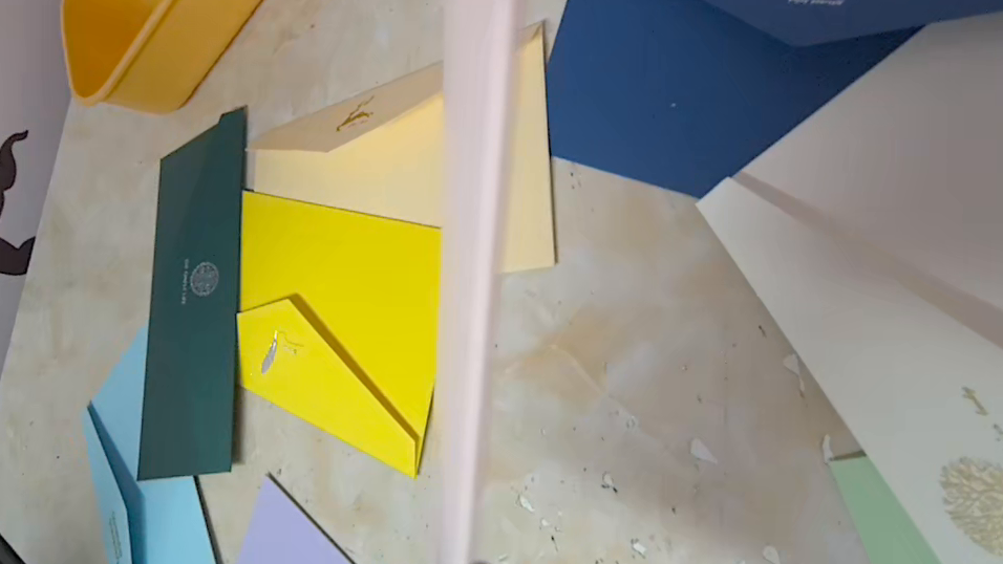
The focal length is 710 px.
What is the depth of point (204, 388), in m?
0.451
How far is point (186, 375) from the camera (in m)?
0.467
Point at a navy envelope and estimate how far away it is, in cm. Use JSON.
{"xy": [707, 62], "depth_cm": 28.4}
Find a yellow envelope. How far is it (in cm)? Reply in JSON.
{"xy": [337, 280], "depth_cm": 39.5}
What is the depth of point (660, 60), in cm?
29.7
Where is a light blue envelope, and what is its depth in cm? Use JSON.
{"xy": [163, 563], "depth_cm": 44.4}
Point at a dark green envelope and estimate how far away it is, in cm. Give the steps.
Location: (195, 302)
Edge pixels: (186, 474), (206, 130)
Span in the image = sqrt((206 - 186)^2 + (474 - 130)^2) = 345 px
Actual span ≈ 22.2 cm
Distance = focal length * actual span / span in the image = 710 * 22.2 / 345 = 45.7 cm
